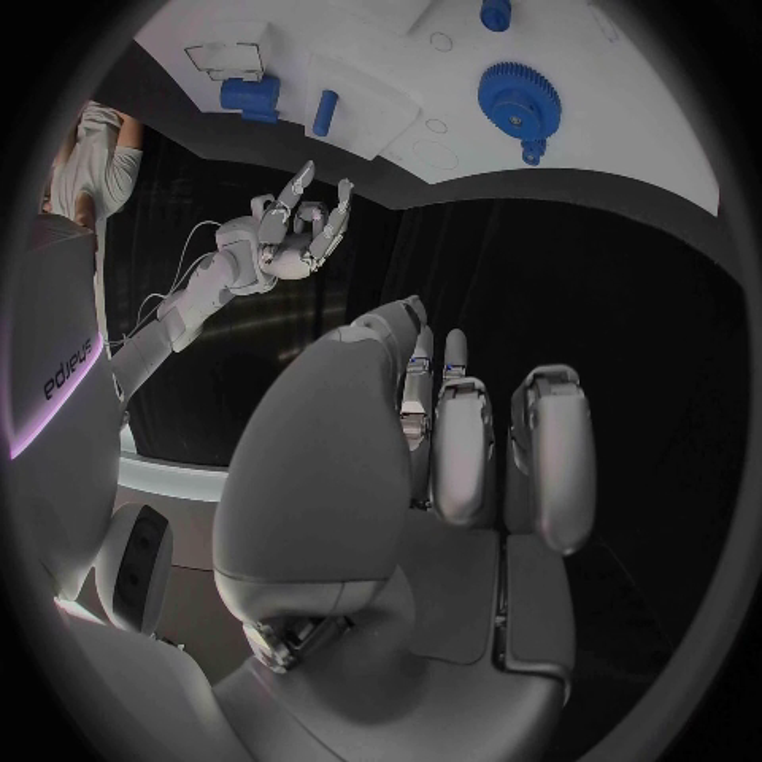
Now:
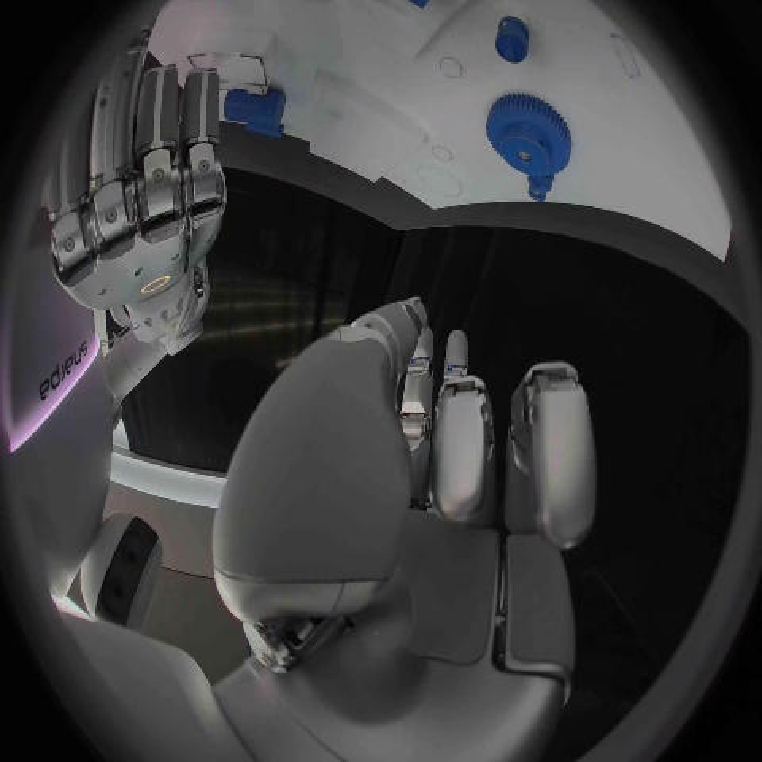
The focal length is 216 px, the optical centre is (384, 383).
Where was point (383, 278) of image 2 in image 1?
[382, 262]
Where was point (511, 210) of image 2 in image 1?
[507, 179]
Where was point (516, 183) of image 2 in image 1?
[510, 149]
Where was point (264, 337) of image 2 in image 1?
[266, 329]
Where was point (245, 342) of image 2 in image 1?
[247, 335]
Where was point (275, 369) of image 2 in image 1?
[278, 361]
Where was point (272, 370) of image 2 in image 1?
[275, 363]
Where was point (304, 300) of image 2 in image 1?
[304, 289]
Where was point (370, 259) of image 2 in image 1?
[369, 244]
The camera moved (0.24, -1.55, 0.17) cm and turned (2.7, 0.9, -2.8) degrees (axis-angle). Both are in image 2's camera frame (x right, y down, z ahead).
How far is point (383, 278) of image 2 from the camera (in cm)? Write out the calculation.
Same point in image 1: (382, 262)
Lens distortion: too large to triangulate
Estimated depth ≈ 106.1 cm
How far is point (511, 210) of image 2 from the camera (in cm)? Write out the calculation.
Same point in image 1: (507, 179)
Lens distortion: too large to triangulate
Estimated depth ≈ 20.9 cm
